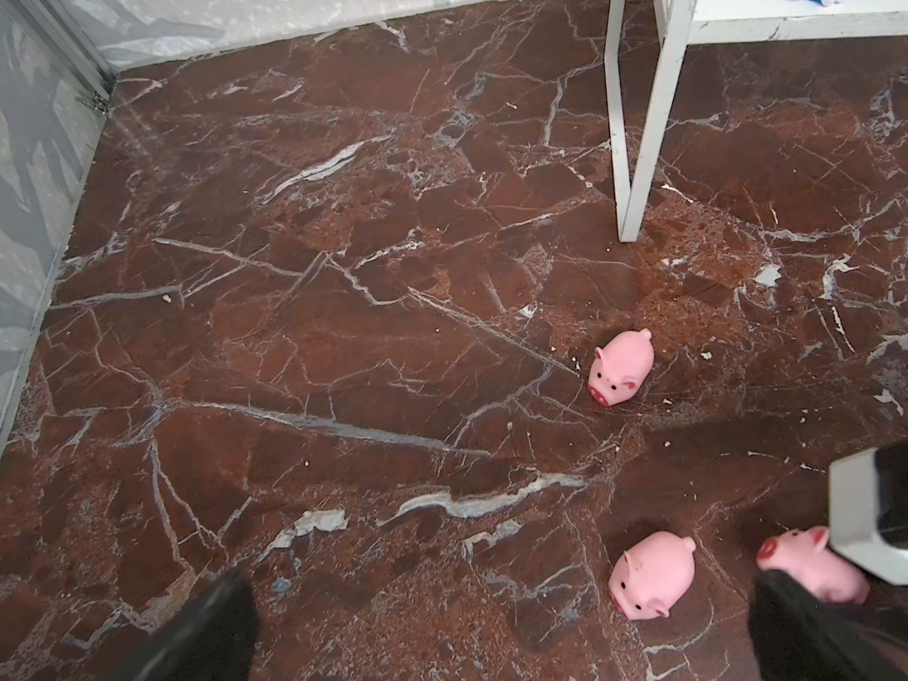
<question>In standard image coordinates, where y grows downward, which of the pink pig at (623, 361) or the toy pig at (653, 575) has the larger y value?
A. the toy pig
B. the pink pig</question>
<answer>A</answer>
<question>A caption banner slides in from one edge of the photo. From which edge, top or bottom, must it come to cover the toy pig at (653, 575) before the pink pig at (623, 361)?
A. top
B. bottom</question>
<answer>B</answer>
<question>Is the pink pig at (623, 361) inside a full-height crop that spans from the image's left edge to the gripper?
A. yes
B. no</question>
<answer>B</answer>
